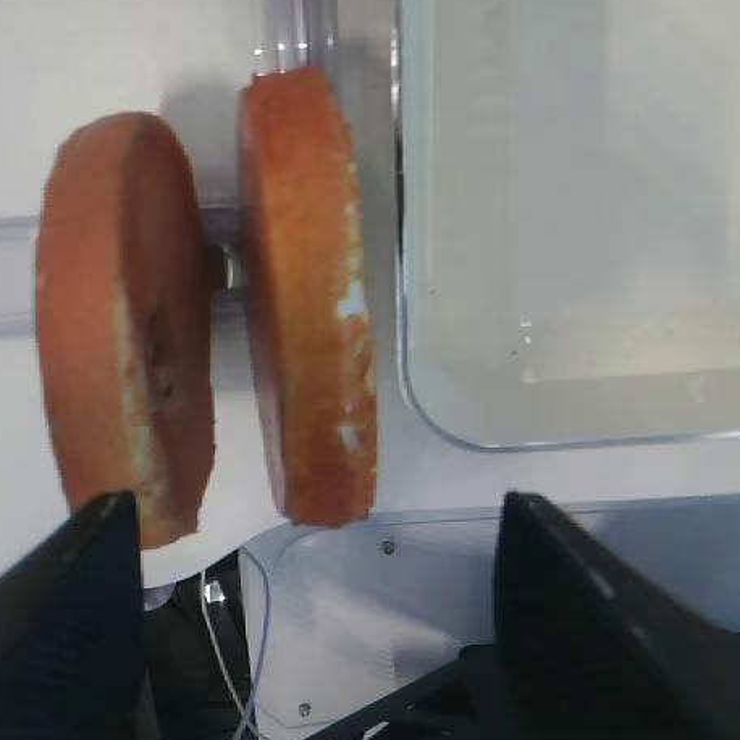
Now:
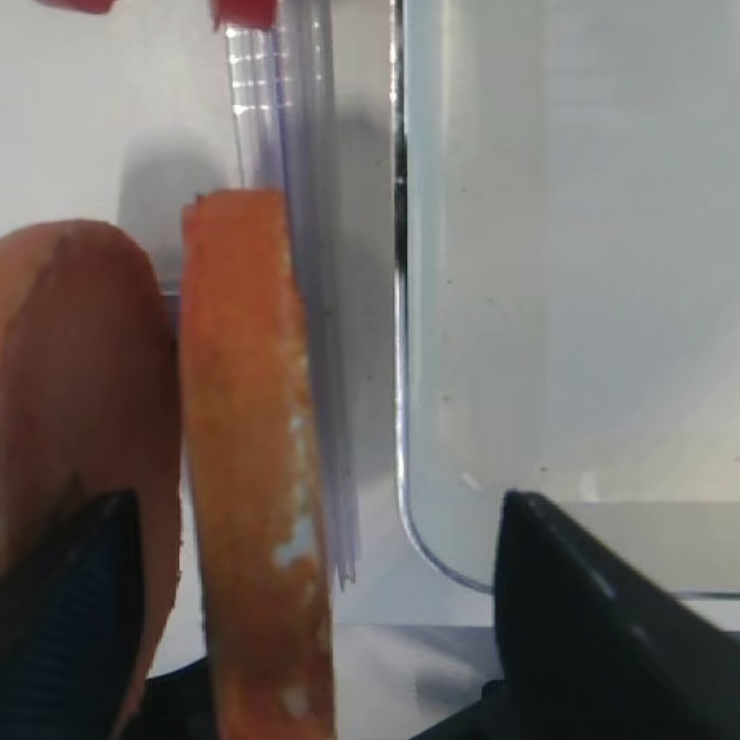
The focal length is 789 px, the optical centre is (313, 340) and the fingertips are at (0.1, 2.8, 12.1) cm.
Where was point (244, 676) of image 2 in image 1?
[310, 416]
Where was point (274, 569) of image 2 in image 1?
[337, 319]
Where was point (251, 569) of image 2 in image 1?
[320, 319]
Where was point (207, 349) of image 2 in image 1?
[281, 160]
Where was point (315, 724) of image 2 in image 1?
[364, 457]
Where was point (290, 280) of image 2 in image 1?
[337, 115]
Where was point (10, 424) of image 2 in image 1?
[127, 232]
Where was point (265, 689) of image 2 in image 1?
[325, 423]
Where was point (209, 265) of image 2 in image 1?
[275, 110]
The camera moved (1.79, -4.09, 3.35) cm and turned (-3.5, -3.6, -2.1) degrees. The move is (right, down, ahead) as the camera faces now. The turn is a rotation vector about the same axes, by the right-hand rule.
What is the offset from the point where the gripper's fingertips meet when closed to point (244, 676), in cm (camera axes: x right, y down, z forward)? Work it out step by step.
In image 1: (310, 416)
Lens distortion: small
Corrected for the turn = (310, 416) rotated by (3.5, 3.6, 2.1) degrees = (358, 368)
Shift in y = 368 − 676 = -308 px
Pixels from centre = 368 − 340 = 28 px
Depth = (focal length × move down − pixels from centre × move ahead) ÷ shift = (789 × (-4.09) − 28 × 3.35) ÷ (-308) = (-3227.01 − 93.8) ÷ (-308) = -3320.81 ÷ (-308) = 10.8 cm
Right of the camera = (x − centre x) × depth ÷ focal length = (244 − 313) × 10.8 ÷ 789 = -0.9 cm
Down from the camera = (y − centre y) × depth ÷ focal length = (676 − 340) × 10.8 ÷ 789 = 4.6 cm
From the fingertips = (right, down, depth) − fingertips = (-0.9, 4.6, 10.8) − (0.1, 2.8, 12.1) = (-1.0, 1.8, -1.3) cm
Between the fingers? maybe
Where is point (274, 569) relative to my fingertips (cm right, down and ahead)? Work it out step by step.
In image 1: (337, 319)
Lens distortion: small
Corrected for the turn = (337, 319) rotated by (3.5, 3.6, 2.1) degrees = (389, 272)
Shift in y = 272 − 569 = -297 px
Pixels from centre = 272 − 340 = -68 px
Depth = (focal length × move down − pixels from centre × move ahead) ÷ shift = (789 × (-4.09) − (-68) × 3.35) ÷ (-297) = (-3227.01 − (-227.8)) ÷ (-297) = -2999.21 ÷ (-297) = 10.1 cm
Right of the camera = (x − centre x) × depth ÷ focal length = (274 − 313) × 10.1 ÷ 789 = -0.5 cm
Down from the camera = (y − centre y) × depth ÷ focal length = (569 − 340) × 10.1 ÷ 789 = 2.9 cm
From the fingertips = (right, down, depth) − fingertips = (-0.5, 2.9, 10.1) − (0.1, 2.8, 12.1) = (-0.6, 0.1, -2.0) cm
Between the fingers? yes
